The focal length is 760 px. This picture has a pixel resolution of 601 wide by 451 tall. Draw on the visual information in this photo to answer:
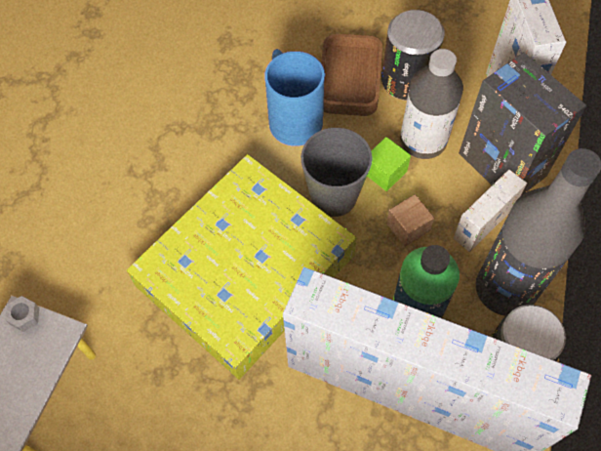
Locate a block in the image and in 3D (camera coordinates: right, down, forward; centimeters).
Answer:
(410,220), at (13.7, -0.7, 95.6)

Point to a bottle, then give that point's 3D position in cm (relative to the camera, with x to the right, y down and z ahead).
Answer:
(538, 237), at (23.7, 1.2, 76.6)

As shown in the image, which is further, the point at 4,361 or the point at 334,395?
the point at 334,395

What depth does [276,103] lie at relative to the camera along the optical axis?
3.208ft

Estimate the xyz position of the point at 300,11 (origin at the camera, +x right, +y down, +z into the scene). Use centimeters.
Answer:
(-0.1, -32.7, 116.1)

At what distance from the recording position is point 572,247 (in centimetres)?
77.4

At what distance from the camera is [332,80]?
1.10 metres

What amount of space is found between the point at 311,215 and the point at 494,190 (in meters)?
0.23

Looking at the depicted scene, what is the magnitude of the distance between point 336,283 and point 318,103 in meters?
0.32

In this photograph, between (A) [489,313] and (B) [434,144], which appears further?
(B) [434,144]

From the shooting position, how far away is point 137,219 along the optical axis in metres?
1.01

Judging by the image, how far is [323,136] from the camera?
0.95 metres

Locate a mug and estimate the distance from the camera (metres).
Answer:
[295,82], 1.044 metres

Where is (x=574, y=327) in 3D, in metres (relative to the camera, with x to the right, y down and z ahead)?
(0.602, 0.224, 1.693)

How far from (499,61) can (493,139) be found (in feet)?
0.49

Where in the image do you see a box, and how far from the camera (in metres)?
[519,123], 0.889 metres

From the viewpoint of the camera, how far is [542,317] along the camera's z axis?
789mm

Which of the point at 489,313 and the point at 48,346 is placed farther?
the point at 489,313

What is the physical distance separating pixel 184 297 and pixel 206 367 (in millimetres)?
92

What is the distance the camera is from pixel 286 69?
1016 millimetres

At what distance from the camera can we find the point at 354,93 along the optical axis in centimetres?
108.8
